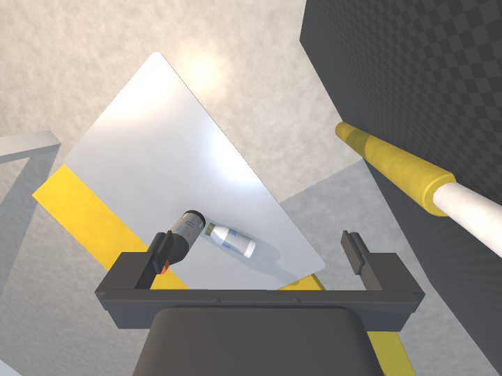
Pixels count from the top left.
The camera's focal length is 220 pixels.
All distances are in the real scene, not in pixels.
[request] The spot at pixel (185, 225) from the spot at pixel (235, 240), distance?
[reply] 114 millimeters
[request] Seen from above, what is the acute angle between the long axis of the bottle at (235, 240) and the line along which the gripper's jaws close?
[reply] 25 deg
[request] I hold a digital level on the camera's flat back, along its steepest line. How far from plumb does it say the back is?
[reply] 66 deg
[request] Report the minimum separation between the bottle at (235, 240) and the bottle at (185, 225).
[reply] 10 millimeters
